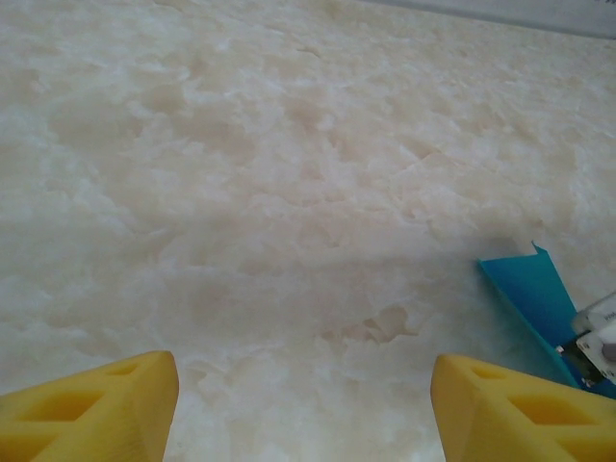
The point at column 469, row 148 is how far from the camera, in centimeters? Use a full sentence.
Looking through the camera, the point at column 469, row 148 is about 42 cm away.
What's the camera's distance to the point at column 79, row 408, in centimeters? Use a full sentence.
Relative to the camera, the point at column 79, row 408 sits at a depth of 7 cm.
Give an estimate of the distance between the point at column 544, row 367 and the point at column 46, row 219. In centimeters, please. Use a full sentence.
The actual distance between the point at column 544, row 367 and the point at column 46, row 219 is close to 41 cm.
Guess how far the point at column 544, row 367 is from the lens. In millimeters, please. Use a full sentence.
From where the picture was taken, the point at column 544, row 367 is about 316 mm away.
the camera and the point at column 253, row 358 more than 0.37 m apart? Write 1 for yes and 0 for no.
0
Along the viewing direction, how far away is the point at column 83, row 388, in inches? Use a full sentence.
The range from the camera to the point at column 83, row 388 is 3 in.
